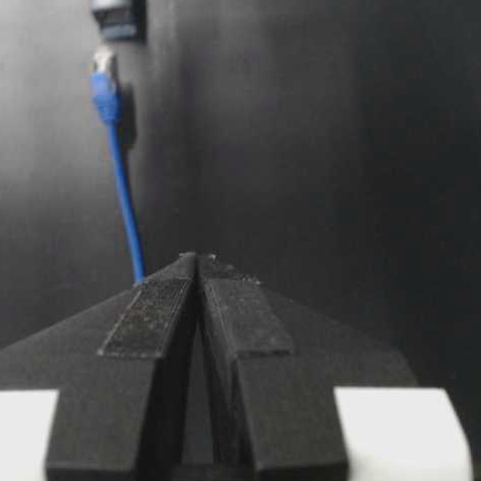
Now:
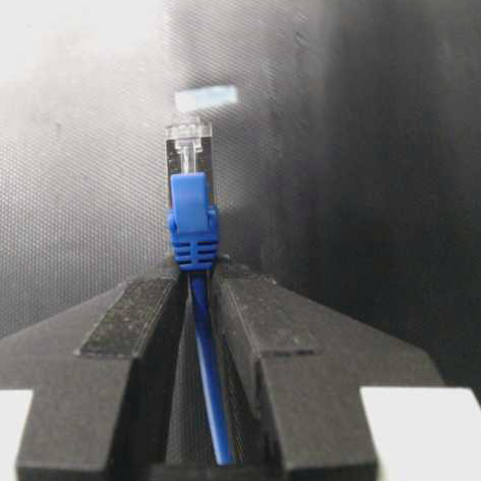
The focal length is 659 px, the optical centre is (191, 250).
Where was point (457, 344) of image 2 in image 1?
[244, 163]
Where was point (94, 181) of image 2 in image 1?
[58, 73]
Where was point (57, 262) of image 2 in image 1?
[36, 117]
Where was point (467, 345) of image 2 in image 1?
[249, 163]
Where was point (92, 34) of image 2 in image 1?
out of view
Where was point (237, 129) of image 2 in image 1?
[138, 47]
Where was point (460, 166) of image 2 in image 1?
[254, 72]
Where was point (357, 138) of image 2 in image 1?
[203, 55]
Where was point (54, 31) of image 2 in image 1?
out of view
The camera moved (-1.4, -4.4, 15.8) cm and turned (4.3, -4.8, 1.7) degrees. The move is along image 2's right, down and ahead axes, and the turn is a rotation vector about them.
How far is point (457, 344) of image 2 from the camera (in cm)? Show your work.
In image 1: (244, 163)
Lens distortion: small
Without the rotation = (244, 163) rotated by (-4.3, 4.8, -1.7) degrees = (298, 210)
Disparity in x = 298 - 457 = -159 px
Pixels from centre = 298 - 191 = 107 px
Depth = (focal length * move right - pixels from centre * move ahead) / disparity = (659 * (-1.4) - 107 * 15.8) / (-159) = (-922.6 - 1690.6) / (-159) = -2613.2 / (-159) = 16.4 cm
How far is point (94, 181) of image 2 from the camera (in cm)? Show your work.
In image 1: (58, 73)
Lens distortion: small
Without the rotation = (58, 73) rotated by (-4.3, 4.8, -1.7) degrees = (112, 130)
Disparity in y = 130 - 181 = -51 px
Pixels from centre = 130 - 250 = -120 px
Depth = (focal length * move down - pixels from centre * move ahead) / disparity = (659 * (-4.4) - (-120) * 15.8) / (-51) = (-2899.6 - (-1896)) / (-51) = -1003.6 / (-51) = 19.7 cm
